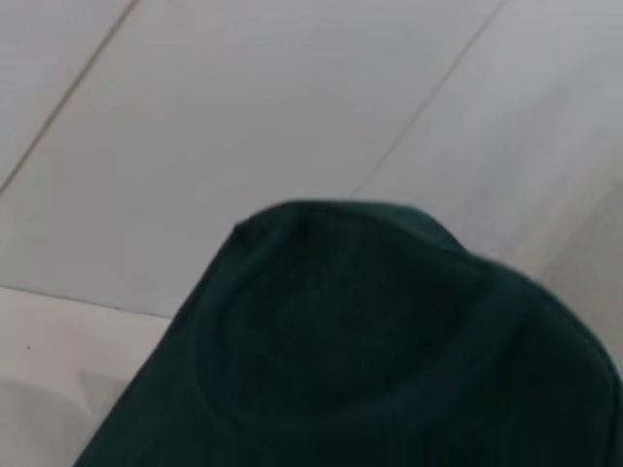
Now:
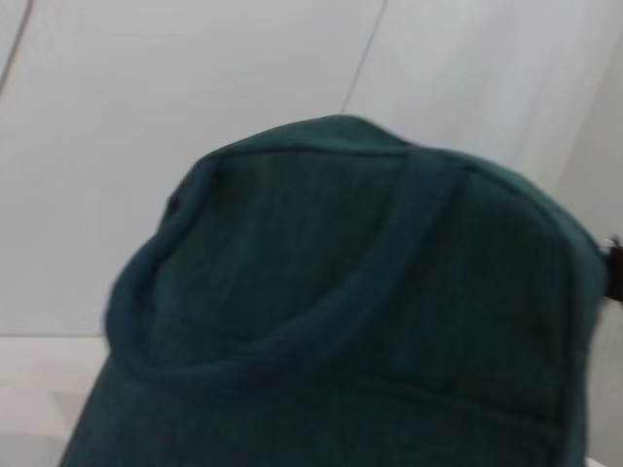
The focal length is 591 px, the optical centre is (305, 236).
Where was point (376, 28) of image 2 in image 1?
[454, 71]
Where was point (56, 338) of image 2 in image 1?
[75, 301]
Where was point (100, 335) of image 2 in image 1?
[115, 306]
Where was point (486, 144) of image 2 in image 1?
[516, 199]
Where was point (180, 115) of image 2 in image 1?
[252, 116]
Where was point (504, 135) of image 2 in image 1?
[535, 194]
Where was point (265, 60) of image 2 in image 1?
[345, 81]
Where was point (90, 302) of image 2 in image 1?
[115, 274]
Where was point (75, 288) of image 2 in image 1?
[106, 259]
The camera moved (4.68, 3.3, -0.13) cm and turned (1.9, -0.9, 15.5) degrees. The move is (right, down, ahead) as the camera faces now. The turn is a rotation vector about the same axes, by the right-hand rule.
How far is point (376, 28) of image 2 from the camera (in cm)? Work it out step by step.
In image 1: (454, 71)
Lens distortion: small
Corrected for the turn = (454, 71) rotated by (-1.9, 0.9, -15.5) degrees = (416, 56)
Disparity in x = 416 - 376 = 40 px
Pixels from centre = 416 - 305 = 111 px
Depth = (focal length * move right - pixels from centre * move ahead) / disparity = (591 * 4.68 - 111 * (-0.13)) / 40 = (2765.88 - (-14.43)) / 40 = 2780.31 / 40 = 69.5 cm
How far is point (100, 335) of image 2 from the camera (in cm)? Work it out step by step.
In image 1: (115, 306)
Lens distortion: small
Corrected for the turn = (115, 306) rotated by (-1.9, 0.9, -15.5) degrees = (152, 373)
Disparity in x = 152 - 100 = 52 px
Pixels from centre = 152 - 305 = -153 px
Depth = (focal length * move right - pixels from centre * move ahead) / disparity = (591 * 4.68 - (-153) * (-0.13)) / 52 = (2765.88 - 19.89) / 52 = 2745.99 / 52 = 52.8 cm
